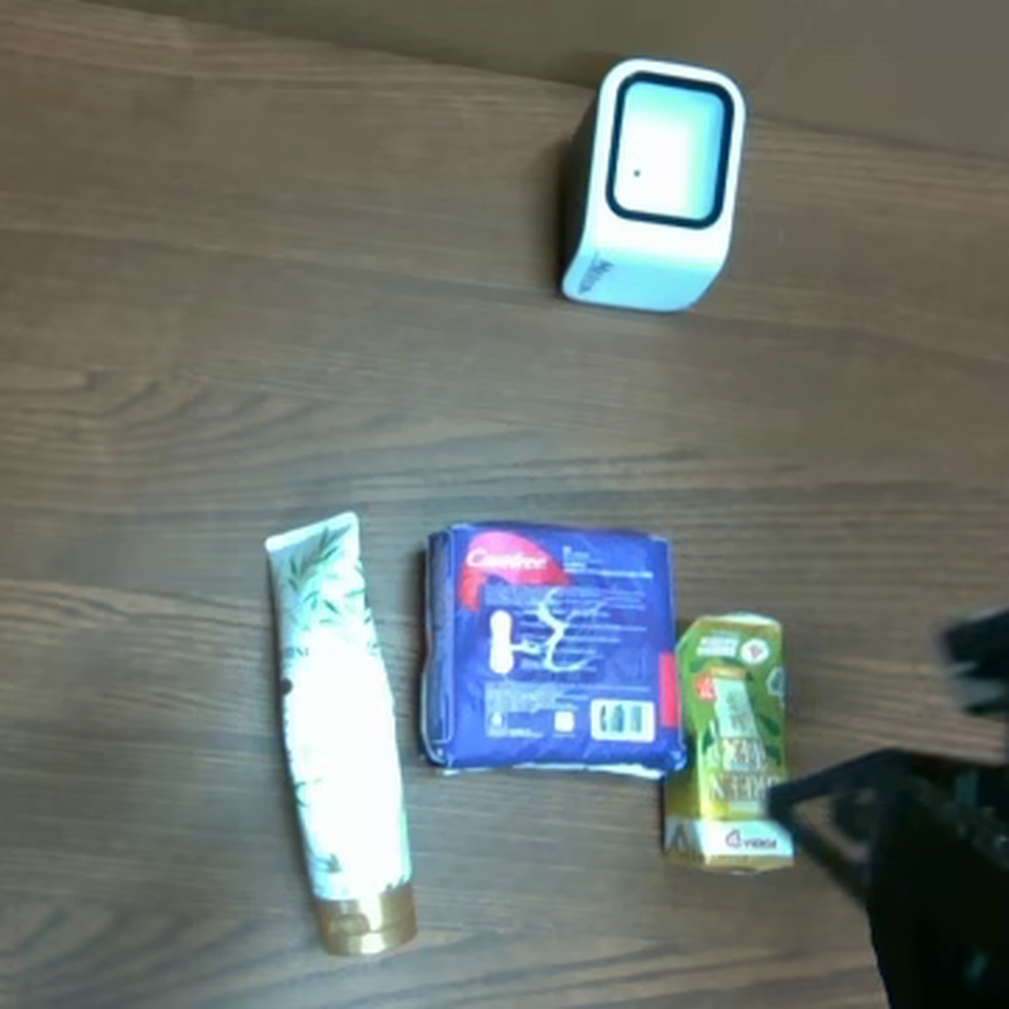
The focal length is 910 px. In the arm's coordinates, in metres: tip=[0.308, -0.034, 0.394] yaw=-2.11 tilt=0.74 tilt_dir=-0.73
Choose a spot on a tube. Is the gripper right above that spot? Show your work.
Tube: at (332, 668)
Going straight down, the gripper lands at: (244, 771)
Offset right in the picture ≈ 0.039 m
Offset up in the picture ≈ 0.050 m
Picture right, in the arm's axes = (cos(yaw), sin(yaw)) = (cos(-2.11), sin(-2.11)) = (-0.513, -0.858)
Picture up, in the arm's axes = (-sin(yaw), cos(yaw)) = (0.858, -0.513)
Move = offset right × picture right + offset up × picture up = 0.039 × (-0.513, -0.858) + 0.050 × (0.858, -0.513) = (0.023, -0.059) m
Target = tip + move = (0.308, -0.034) + (0.023, -0.059) = (0.331, -0.093) m
Length of the move = √(0.023² + (-0.059)²) = 0.063 m
Lined up (within 0.02 m)? 0.063 ≥ 0.02, so no
